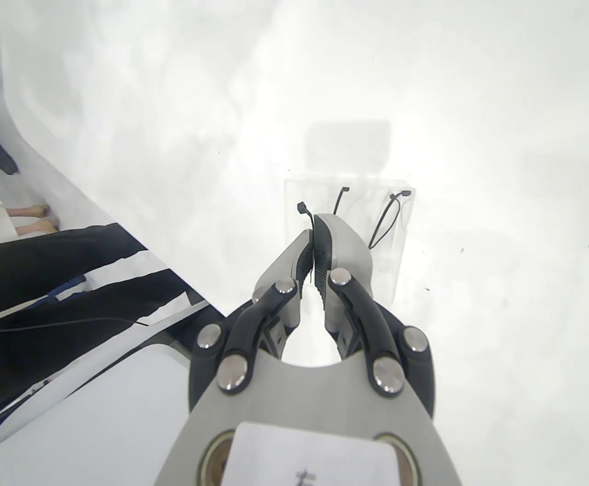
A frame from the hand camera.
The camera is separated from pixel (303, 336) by 26.0 cm.
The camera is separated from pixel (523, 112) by 13.2 cm.
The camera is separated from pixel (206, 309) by 56.1 cm.
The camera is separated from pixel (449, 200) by 16.1 cm.
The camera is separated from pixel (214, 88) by 19.0 cm.
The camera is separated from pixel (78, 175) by 28.0 cm.
